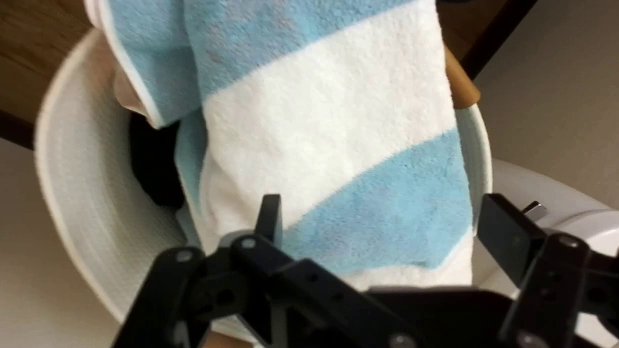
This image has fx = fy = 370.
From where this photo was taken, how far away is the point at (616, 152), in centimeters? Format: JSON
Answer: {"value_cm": 66.8}
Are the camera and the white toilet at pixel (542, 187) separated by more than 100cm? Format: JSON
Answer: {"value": false}
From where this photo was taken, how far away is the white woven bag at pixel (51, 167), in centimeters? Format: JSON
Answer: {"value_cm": 30.0}
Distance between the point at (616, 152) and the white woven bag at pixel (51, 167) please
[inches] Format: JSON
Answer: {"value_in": 33.8}
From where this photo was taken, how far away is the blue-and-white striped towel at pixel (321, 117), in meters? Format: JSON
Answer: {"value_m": 0.241}
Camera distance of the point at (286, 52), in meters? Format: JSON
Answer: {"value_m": 0.221}
